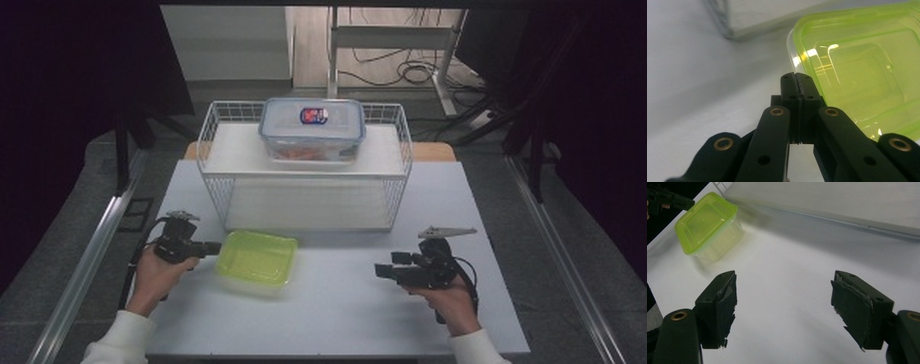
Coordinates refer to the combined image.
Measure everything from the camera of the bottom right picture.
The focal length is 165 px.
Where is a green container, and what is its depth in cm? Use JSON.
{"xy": [708, 224], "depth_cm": 28.2}
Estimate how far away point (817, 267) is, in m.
0.20
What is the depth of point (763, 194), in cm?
31.2
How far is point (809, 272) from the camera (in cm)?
20.2
